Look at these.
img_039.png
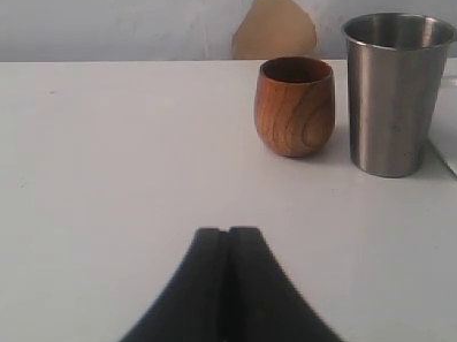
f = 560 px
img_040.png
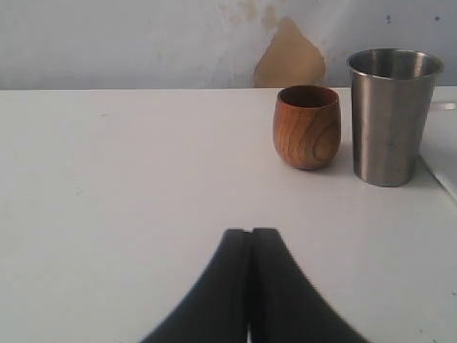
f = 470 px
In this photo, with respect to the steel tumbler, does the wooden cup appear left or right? left
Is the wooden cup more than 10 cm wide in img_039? nope
